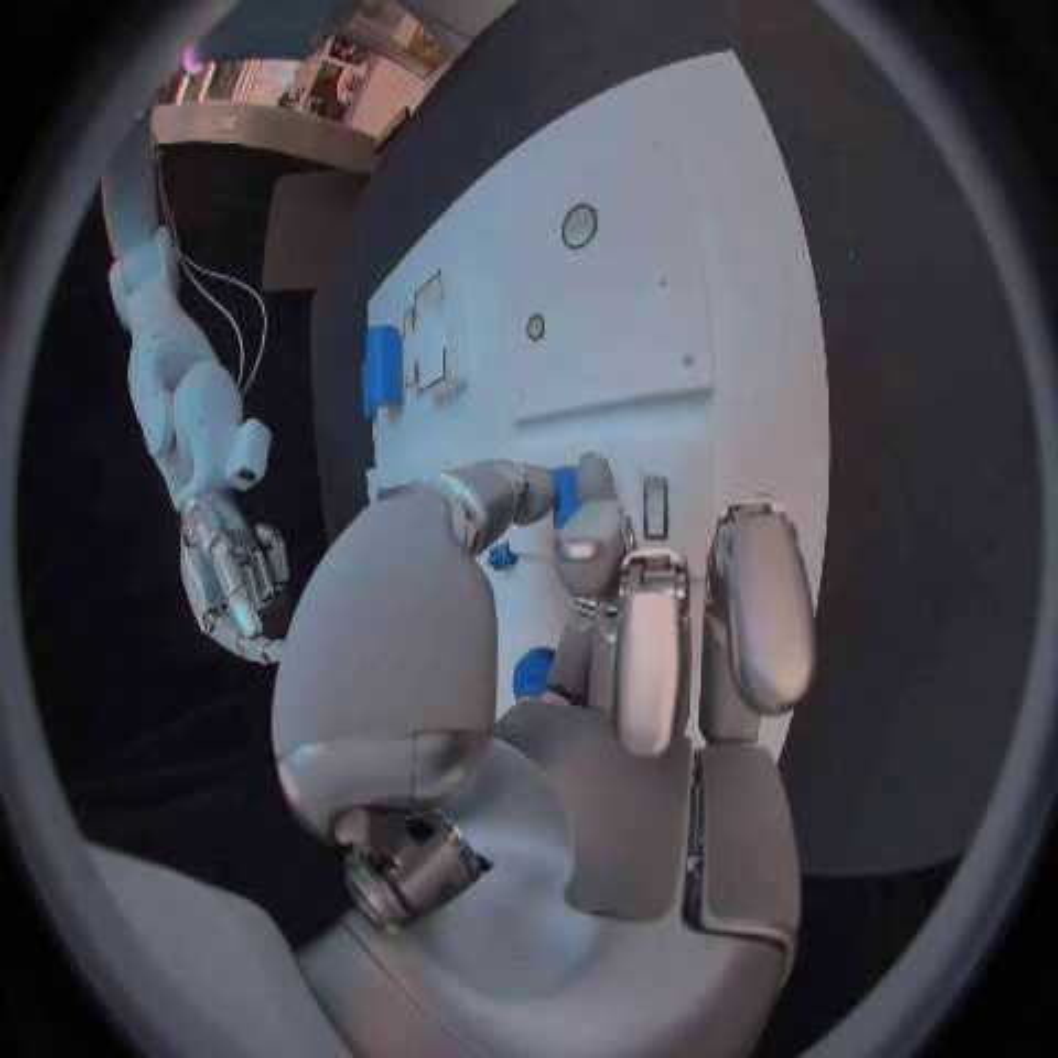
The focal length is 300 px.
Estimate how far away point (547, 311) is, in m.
0.15
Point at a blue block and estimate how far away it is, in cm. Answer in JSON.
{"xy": [384, 351], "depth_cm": 23.3}
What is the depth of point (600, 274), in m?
0.12
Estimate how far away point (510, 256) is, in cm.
15.7
